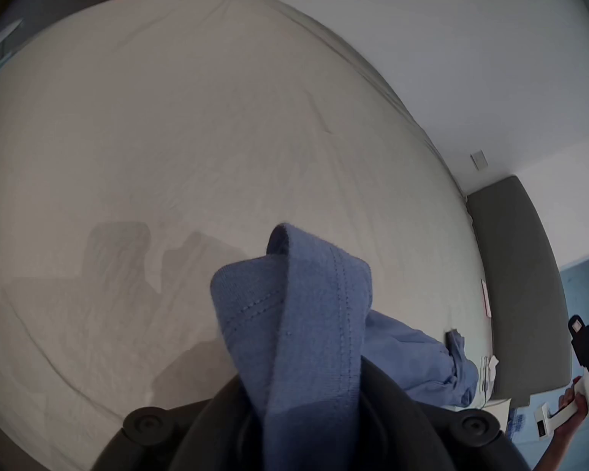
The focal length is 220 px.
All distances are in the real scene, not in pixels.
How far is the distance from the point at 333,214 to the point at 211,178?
0.498 feet

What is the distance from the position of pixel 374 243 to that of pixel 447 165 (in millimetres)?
1487

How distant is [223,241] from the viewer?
176 millimetres

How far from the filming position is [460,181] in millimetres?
1328

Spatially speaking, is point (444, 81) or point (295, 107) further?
point (444, 81)

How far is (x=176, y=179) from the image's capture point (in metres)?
0.168

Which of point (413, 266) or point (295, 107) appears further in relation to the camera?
point (413, 266)

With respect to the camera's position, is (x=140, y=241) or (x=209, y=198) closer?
(x=140, y=241)

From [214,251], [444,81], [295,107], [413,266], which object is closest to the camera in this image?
[214,251]

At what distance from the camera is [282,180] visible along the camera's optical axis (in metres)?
0.237

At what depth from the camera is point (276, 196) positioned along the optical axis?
22.4 cm

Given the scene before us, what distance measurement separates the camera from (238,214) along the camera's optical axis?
192 millimetres

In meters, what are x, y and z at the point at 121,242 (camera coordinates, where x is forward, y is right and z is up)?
(0.128, -0.128, -0.003)

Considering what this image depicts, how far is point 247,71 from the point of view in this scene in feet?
0.900

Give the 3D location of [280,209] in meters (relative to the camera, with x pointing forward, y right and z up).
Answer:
(0.222, -0.015, 0.027)

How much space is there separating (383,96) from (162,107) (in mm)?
916

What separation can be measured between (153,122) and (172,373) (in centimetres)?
21.9

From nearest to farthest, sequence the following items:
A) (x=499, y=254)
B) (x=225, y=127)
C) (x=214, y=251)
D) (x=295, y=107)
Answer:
1. (x=214, y=251)
2. (x=225, y=127)
3. (x=295, y=107)
4. (x=499, y=254)

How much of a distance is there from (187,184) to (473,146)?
1688 millimetres

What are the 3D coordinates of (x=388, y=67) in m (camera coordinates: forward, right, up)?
(0.875, 0.490, 0.939)

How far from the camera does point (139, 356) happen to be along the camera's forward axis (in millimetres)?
109

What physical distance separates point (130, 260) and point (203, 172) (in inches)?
3.94

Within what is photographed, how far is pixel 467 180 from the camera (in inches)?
50.81
